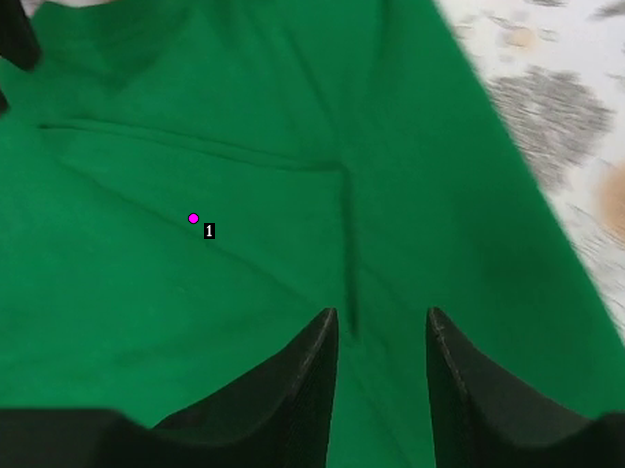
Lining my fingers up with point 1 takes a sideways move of 9.9 cm to the left.
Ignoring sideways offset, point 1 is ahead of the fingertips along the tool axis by 11.1 cm.
